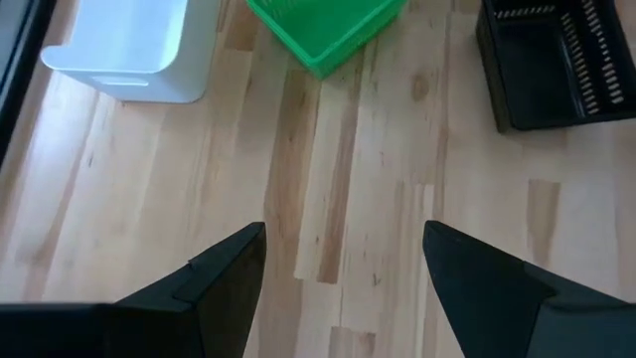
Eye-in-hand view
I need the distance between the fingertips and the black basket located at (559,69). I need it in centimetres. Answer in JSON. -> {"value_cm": 37.7}
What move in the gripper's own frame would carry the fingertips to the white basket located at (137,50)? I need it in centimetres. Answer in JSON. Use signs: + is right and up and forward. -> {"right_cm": -23.8, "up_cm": 7.4, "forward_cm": 33.0}
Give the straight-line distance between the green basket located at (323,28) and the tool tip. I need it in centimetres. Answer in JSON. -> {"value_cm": 33.7}
